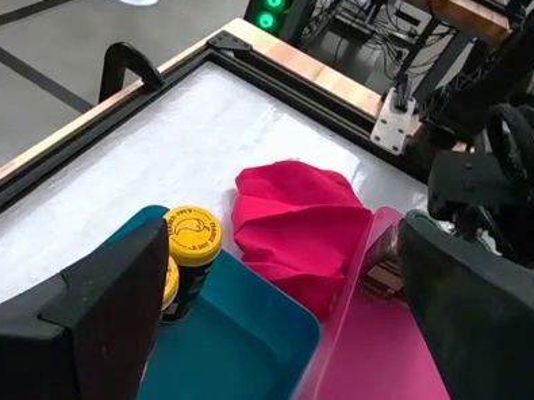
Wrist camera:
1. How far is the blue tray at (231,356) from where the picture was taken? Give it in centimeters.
39 centimetres
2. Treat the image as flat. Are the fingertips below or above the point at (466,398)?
above
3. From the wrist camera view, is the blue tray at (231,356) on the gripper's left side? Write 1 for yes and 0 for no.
1
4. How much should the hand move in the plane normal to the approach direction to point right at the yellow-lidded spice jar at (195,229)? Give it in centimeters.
5 centimetres left / 10 centimetres down
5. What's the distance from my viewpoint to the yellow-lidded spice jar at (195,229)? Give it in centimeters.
33 centimetres
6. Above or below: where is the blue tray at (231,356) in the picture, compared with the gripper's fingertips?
below
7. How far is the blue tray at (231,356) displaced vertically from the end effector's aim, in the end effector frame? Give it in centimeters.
24 centimetres down
